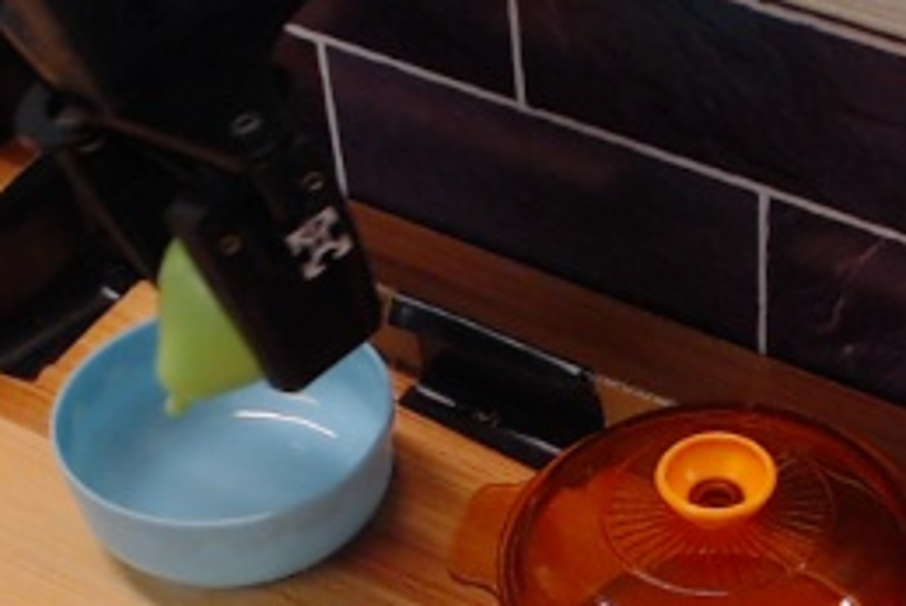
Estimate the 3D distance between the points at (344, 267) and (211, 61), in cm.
4.6
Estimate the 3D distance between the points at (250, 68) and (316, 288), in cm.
4.7
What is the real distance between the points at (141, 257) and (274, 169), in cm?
8.9
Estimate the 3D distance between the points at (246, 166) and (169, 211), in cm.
8.5
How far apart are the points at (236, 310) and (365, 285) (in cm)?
2.8
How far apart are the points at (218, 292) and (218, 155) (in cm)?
3.6
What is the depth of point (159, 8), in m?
0.38
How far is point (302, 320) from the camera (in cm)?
41.8
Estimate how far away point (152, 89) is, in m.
0.39
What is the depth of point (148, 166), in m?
0.42
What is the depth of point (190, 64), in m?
0.39
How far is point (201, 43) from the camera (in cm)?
39.1
